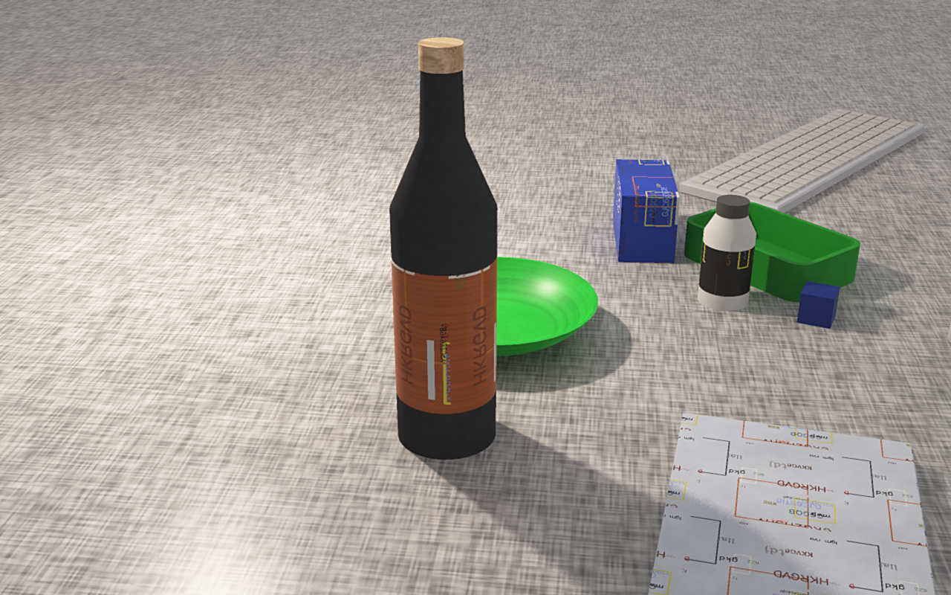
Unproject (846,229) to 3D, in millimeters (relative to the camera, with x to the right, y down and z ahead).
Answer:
(416, -76, 1224)

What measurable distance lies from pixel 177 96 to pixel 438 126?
1127 mm

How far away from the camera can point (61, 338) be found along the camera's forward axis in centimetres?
99.0

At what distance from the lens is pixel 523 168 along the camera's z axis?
1.416m

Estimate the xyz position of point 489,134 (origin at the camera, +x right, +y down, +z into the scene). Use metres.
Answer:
(0.020, -0.232, 1.551)

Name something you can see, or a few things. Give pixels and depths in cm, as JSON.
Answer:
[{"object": "cube", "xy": [818, 304], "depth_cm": 99.9}, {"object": "bottle", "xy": [727, 256], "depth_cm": 101.4}]

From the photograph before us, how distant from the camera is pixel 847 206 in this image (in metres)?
1.289

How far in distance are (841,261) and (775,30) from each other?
1236 millimetres

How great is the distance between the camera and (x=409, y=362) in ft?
2.585

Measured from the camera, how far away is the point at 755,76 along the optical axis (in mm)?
1848

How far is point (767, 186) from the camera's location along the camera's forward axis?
4.274 feet

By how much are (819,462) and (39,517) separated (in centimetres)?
54.7

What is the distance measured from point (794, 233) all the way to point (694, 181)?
199mm

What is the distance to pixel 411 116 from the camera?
163.3 cm

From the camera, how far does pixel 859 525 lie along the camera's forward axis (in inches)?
28.09

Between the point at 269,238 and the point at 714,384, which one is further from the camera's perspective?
the point at 269,238

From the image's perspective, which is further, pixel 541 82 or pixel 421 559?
pixel 541 82

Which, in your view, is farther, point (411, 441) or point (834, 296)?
point (834, 296)
